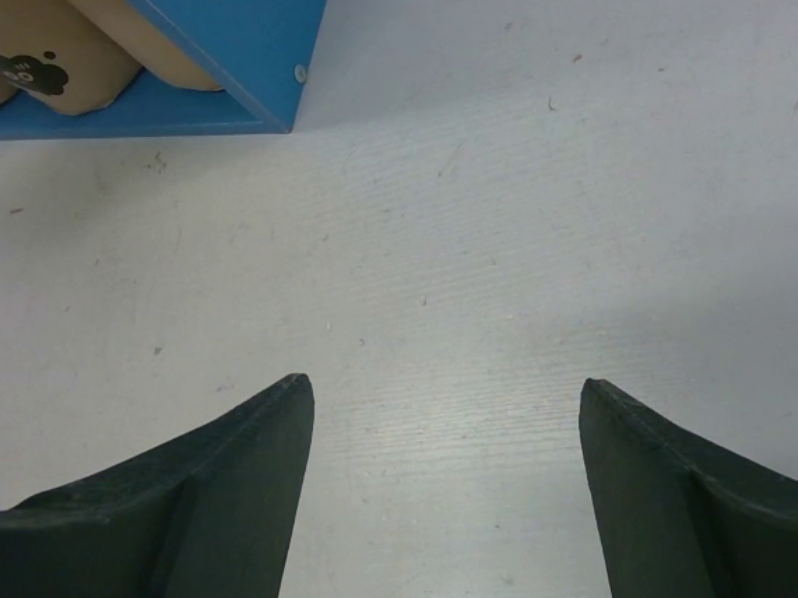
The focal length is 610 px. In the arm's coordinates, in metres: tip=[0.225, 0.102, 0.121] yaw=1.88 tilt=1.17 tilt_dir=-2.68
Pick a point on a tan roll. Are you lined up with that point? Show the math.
Tan roll: pixel (2, 21)
Going straight down, the gripper lands at: (543, 429)
Offset right in the picture ≈ -0.277 m
Offset up in the picture ≈ 0.220 m
Picture right, in the arm's axes = (cos(yaw), sin(yaw)) = (cos(1.88), sin(1.88)) = (-0.304, 0.953)
Picture up, in the arm's axes = (-sin(yaw), cos(yaw)) = (-0.953, -0.304)
Move = offset right · picture right + offset up · picture up = -0.277 · (-0.304, 0.953) + 0.220 · (-0.953, -0.304) = (-0.125, -0.331) m
New position = tip + move = (0.225, 0.102) + (-0.125, -0.331) = (0.100, -0.229) m
Length of the move = √((-0.125)² + (-0.331)²) = 0.354 m
Lined up (within 0.02 m)? 0.354 ≥ 0.02, so no
